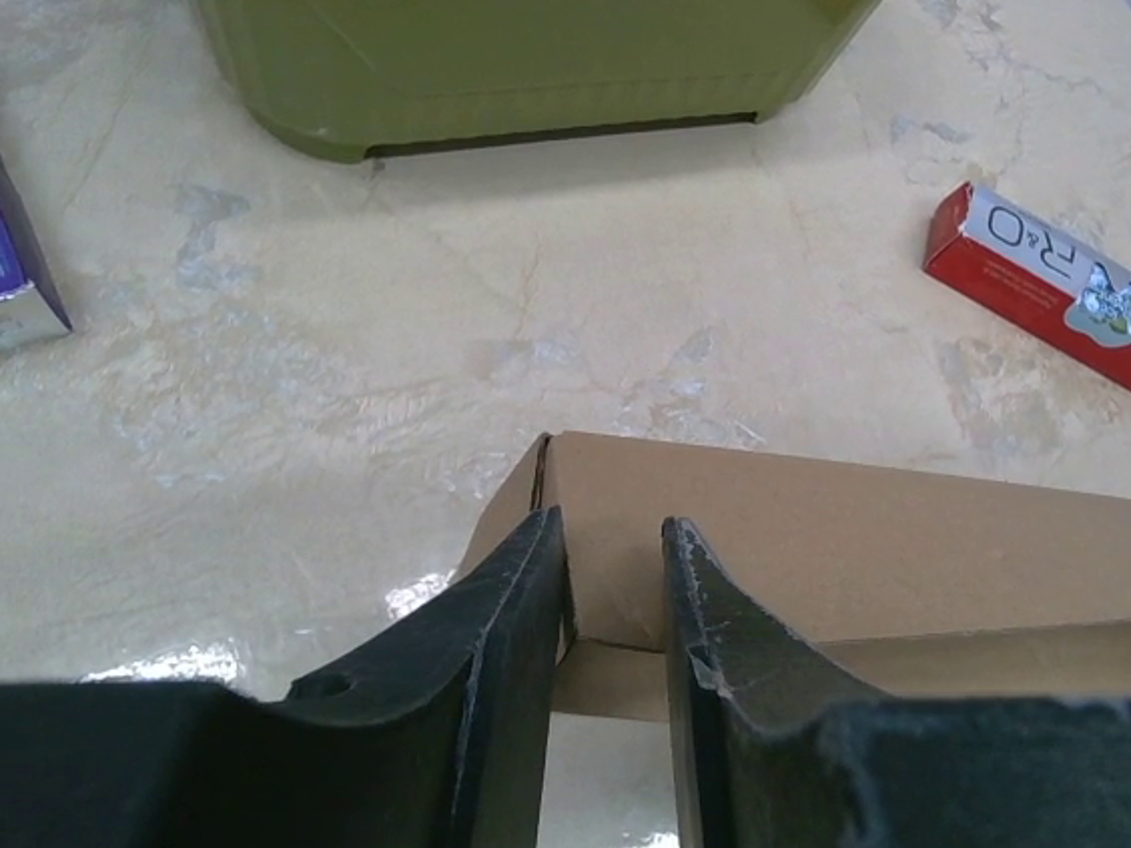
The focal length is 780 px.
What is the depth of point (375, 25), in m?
0.299
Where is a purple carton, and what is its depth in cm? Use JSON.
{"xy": [33, 315], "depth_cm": 30.1}
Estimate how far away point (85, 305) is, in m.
0.329
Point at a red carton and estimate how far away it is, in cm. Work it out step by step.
Position in the image: (1063, 291)
Opposite edges: (1045, 341), (1096, 252)
Apparent size = sqrt((1096 - 1045)^2 + (341 - 252)^2) = 103 px
True size: about 6.1 cm
Depth = focal length * true size / apparent size = 780 * 6.1 / 103 = 46.2 cm
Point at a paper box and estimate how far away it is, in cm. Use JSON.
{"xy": [943, 586], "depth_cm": 16.4}
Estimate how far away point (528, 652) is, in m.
0.108
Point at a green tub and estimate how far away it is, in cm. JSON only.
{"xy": [363, 31], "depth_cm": 30.1}
